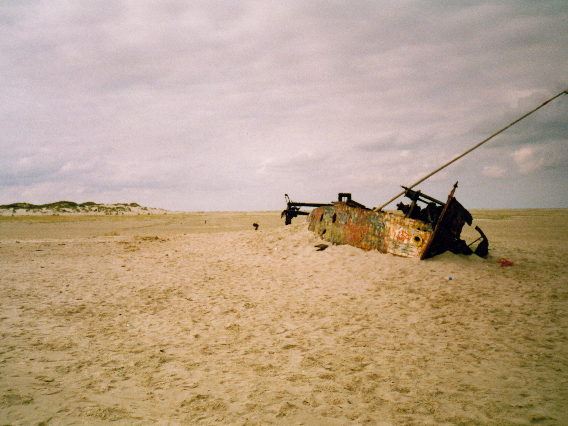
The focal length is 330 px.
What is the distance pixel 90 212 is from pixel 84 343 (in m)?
56.6

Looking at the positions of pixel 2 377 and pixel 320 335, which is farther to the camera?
pixel 320 335

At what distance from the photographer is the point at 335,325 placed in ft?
17.7

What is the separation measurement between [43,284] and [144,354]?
519 cm

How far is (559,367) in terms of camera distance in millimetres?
3972

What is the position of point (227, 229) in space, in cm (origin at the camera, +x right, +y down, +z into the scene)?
(-440, 132, 2548)

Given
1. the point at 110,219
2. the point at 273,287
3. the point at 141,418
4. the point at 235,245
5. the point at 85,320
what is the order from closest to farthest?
1. the point at 141,418
2. the point at 85,320
3. the point at 273,287
4. the point at 235,245
5. the point at 110,219

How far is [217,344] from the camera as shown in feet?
15.2

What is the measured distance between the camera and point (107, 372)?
3759 mm

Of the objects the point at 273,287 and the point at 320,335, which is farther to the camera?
the point at 273,287

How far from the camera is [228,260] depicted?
11013 mm

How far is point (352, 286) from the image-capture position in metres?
7.53

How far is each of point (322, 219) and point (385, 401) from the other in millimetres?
8646

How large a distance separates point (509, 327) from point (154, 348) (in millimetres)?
5436

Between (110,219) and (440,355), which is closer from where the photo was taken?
(440,355)

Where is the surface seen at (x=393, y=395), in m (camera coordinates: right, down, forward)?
(1.10, 1.85, 3.32)

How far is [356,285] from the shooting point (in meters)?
7.56

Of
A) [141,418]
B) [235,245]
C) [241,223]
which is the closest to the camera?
[141,418]

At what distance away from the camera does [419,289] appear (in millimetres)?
7121

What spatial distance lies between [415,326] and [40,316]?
6.27 m

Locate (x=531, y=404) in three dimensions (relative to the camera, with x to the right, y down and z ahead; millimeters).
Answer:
(2388, 1851, 3169)

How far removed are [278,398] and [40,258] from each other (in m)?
11.4

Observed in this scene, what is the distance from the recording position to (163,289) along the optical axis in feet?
24.8
